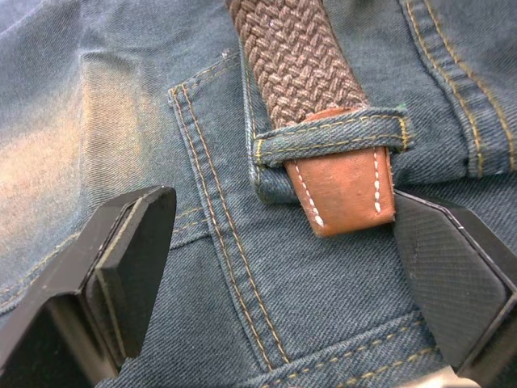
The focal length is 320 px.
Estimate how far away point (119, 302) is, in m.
0.061
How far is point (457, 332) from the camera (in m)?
0.065
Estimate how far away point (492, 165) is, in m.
0.090
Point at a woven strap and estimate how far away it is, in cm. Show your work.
Pixel: (304, 77)
Opposite edges: (253, 71), (335, 39)
Span in the image = √((335 − 253)² + (71 − 39)²) = 88 px
Actual span ≈ 2.8 cm
Distance = focal length × actual span / span in the image = 320 × 2.8 / 88 = 10.2 cm
